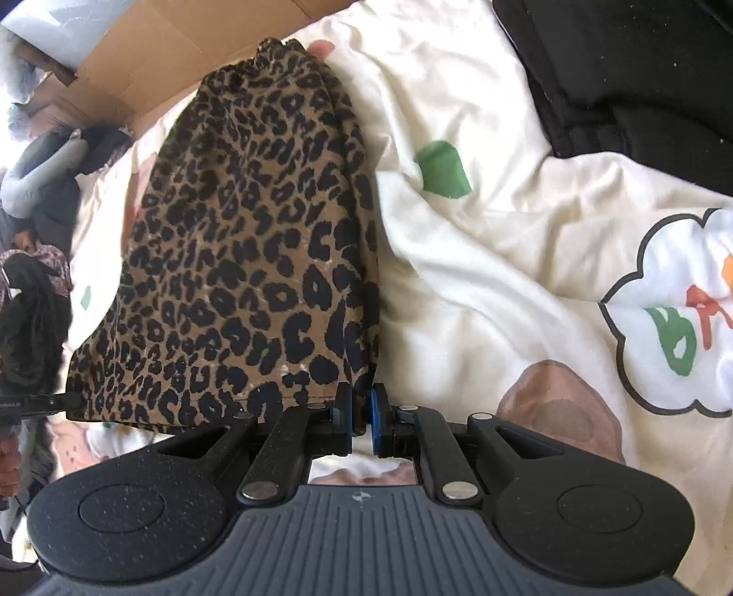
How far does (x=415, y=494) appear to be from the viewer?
0.058 meters

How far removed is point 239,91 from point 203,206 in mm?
162

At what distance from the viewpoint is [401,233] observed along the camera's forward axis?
206 millimetres

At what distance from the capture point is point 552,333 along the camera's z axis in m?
0.150

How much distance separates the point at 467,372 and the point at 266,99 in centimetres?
33.3

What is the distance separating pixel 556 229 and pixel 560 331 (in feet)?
0.209

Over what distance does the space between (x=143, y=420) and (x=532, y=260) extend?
13.39 inches

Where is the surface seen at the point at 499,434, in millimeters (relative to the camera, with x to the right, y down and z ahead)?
(36, 34, 78)

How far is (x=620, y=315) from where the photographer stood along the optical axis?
5.64 inches

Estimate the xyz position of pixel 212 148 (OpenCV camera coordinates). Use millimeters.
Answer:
(-172, -181, 326)

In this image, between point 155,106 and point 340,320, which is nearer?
point 340,320

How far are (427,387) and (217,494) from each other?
14.4 centimetres

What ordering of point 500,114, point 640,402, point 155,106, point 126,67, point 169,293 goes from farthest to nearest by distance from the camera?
point 155,106 > point 126,67 > point 169,293 > point 500,114 > point 640,402

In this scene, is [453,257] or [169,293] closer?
[453,257]

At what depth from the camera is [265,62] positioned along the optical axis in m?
0.332

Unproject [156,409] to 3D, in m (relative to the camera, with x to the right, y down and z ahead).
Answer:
(-0.186, 0.093, 0.251)

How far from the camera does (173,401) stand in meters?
0.246

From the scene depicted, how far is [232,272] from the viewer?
10.35 inches

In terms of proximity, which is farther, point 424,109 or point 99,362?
point 99,362

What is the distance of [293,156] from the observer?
265mm

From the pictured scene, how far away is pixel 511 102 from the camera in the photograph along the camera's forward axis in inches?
7.85

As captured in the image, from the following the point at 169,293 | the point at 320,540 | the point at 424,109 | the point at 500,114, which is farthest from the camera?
the point at 169,293

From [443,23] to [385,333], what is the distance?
32.7 cm
